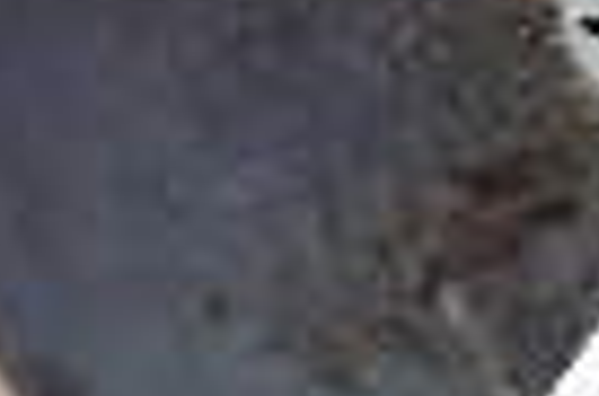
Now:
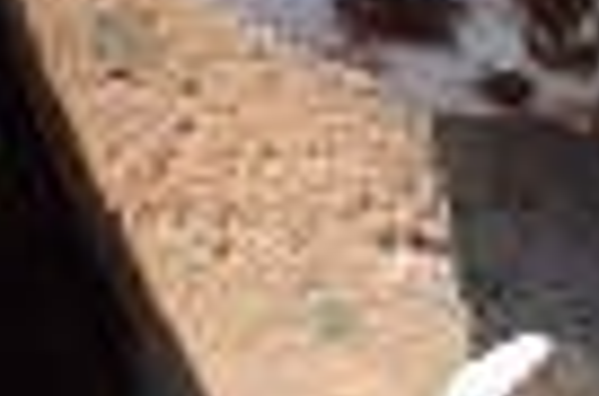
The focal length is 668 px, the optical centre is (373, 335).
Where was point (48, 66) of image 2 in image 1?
out of view
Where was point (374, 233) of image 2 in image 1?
out of view
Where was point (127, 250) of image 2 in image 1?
out of view
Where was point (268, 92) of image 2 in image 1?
out of view
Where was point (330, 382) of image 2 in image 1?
out of view
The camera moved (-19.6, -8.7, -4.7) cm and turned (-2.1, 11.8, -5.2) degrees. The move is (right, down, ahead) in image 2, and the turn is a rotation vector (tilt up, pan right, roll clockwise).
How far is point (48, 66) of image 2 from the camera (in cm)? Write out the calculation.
Same point in image 1: out of view, so can't triangulate
Estimated depth ≈ 15.7 cm
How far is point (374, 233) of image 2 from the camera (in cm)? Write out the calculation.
Same point in image 1: out of view, so can't triangulate
Estimated depth ≈ 15.5 cm
